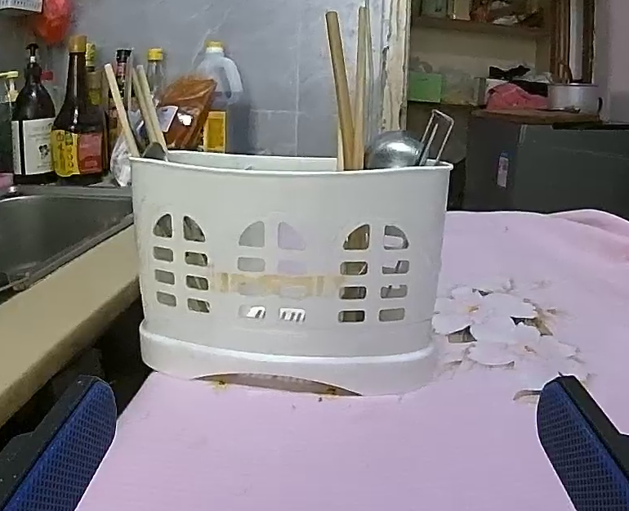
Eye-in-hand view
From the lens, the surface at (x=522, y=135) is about 1228 millimetres away.
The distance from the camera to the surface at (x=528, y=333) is 348 millimetres.
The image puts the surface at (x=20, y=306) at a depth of 353 millimetres.
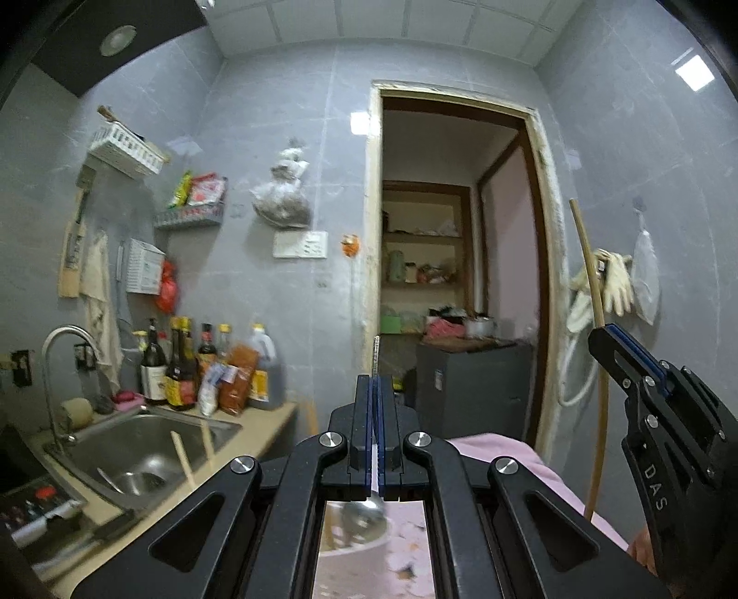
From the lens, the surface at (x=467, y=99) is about 905 millimetres away.
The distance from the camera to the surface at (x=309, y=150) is 873 millimetres.
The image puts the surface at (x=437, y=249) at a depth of 2259 millimetres.
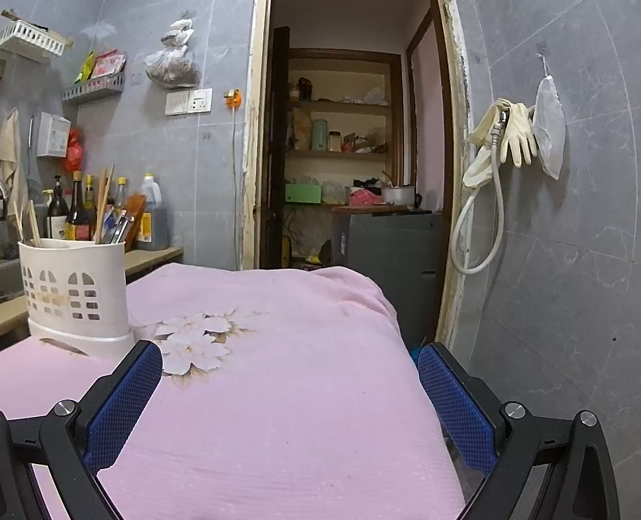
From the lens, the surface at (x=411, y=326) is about 1426 millimetres away.
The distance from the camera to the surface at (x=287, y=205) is 2181 millimetres.
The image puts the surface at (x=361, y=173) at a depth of 2236 millimetres.
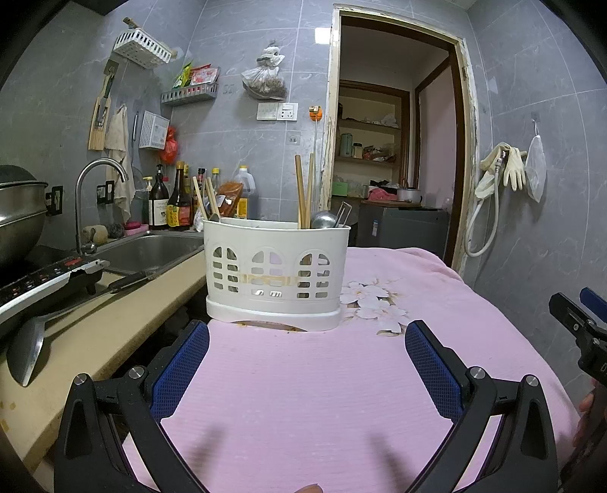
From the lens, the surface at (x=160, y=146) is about 765 millimetres away.
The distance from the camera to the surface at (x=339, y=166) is 2150 millimetres.
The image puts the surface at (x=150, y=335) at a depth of 247 millimetres.
